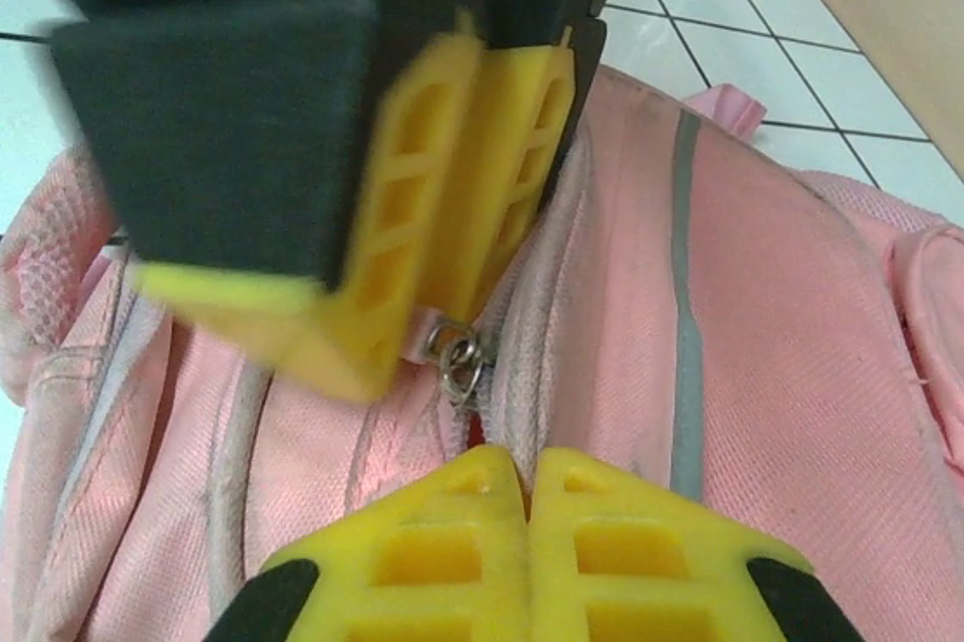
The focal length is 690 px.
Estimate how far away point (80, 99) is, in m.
0.087
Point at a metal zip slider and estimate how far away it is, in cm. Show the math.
Position in the image: (453, 346)
Opposite edges: (436, 321), (476, 388)
Apparent size = √((476 − 436)² + (388 − 321)²) = 78 px
Real size ≈ 1.3 cm
Depth = focal length × real size ÷ apparent size = 690 × 1.3 ÷ 78 = 11.5 cm
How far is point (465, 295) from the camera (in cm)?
12.4
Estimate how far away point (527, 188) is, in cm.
12.9
